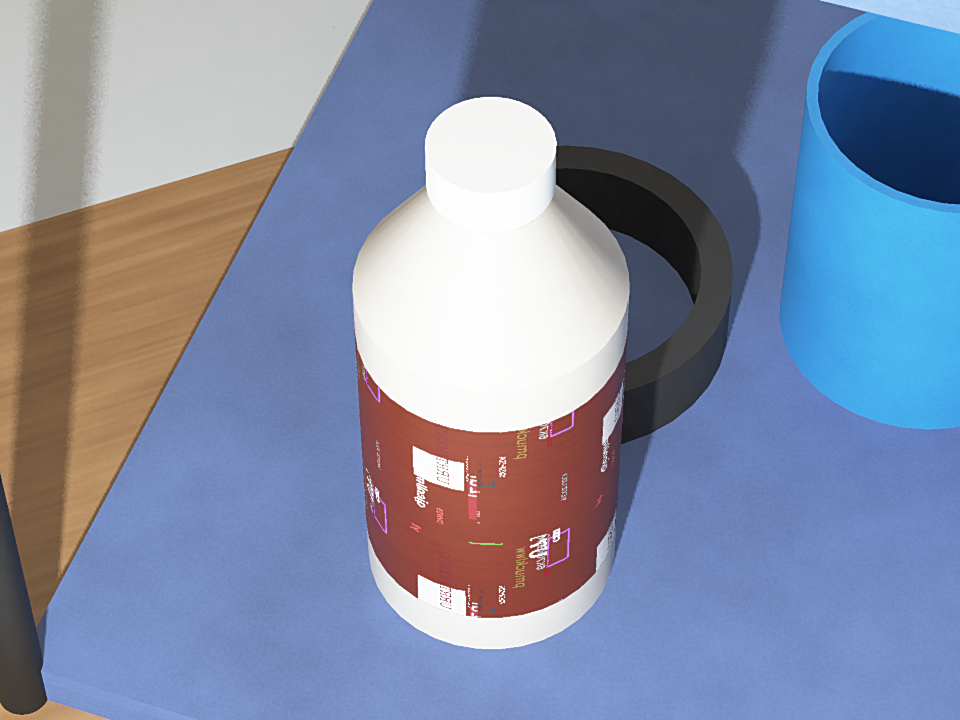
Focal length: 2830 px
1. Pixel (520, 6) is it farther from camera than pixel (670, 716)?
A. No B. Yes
B. Yes
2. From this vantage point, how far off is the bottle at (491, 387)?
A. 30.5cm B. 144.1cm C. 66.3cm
C. 66.3cm
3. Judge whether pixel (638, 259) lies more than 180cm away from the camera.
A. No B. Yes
A. No
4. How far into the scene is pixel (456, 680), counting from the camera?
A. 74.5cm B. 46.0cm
A. 74.5cm
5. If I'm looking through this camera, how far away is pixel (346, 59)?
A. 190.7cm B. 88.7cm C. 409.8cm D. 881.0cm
B. 88.7cm
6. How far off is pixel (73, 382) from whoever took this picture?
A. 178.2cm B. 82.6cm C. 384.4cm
B. 82.6cm
